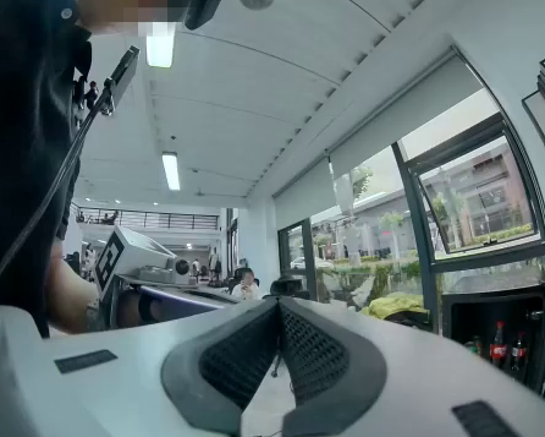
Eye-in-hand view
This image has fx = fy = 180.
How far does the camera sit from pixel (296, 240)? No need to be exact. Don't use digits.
three hundred two centimetres
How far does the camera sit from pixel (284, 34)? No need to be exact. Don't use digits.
one hundred eight centimetres
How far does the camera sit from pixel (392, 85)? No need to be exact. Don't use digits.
one hundred twenty-one centimetres
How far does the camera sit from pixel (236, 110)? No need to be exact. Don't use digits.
one hundred eighty-seven centimetres
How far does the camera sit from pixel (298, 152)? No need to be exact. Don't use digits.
two hundred thirty-two centimetres
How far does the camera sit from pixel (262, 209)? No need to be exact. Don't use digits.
three hundred fifty-nine centimetres
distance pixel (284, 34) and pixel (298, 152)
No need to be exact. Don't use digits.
one hundred forty centimetres
